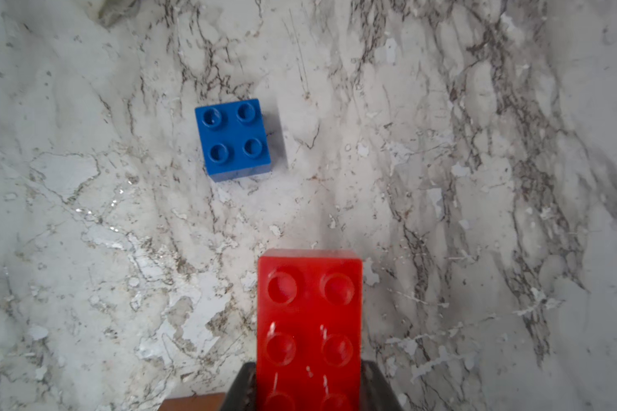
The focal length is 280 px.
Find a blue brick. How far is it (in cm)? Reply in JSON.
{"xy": [232, 132], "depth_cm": 13.6}
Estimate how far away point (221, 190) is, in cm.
15.2
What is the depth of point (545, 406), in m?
0.17
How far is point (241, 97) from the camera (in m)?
0.16
